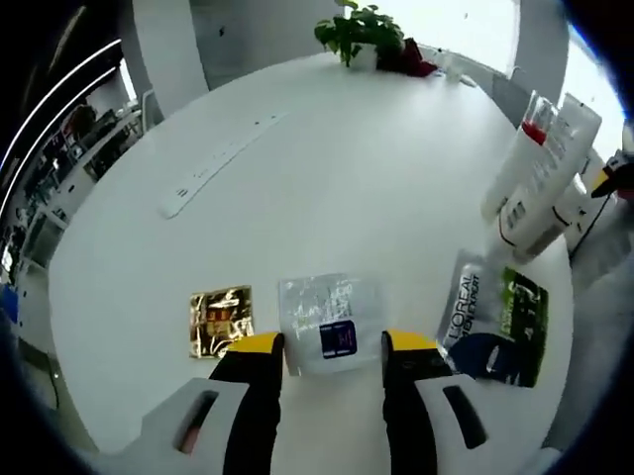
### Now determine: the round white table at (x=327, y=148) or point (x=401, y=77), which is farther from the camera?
Point (x=401, y=77).

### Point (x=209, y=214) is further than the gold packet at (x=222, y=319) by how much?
7.0 cm.

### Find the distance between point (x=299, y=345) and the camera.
11.0 cm.

